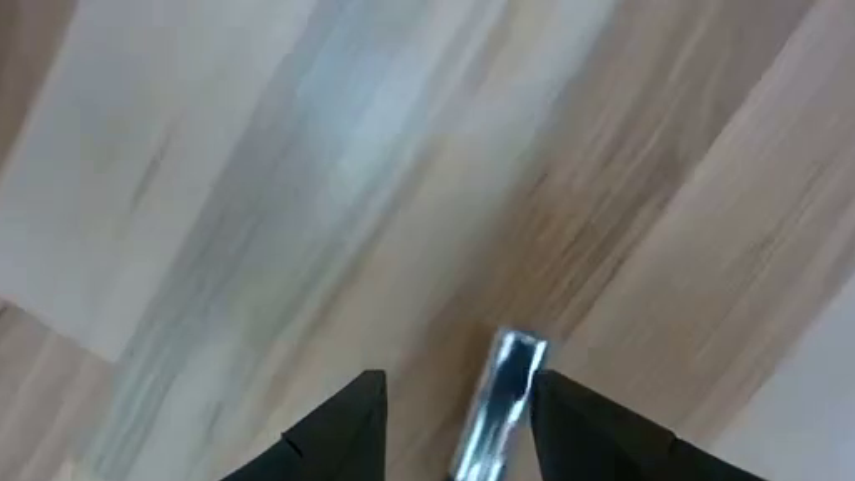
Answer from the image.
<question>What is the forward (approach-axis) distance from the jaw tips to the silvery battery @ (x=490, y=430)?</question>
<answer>0.4 in</answer>
